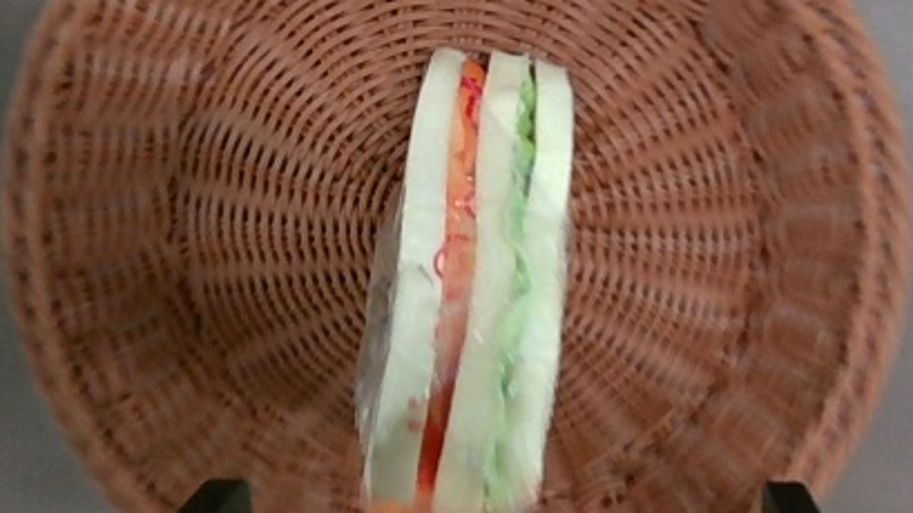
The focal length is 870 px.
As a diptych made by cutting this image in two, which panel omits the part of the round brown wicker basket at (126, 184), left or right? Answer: right
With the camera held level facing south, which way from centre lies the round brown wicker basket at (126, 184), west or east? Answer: east
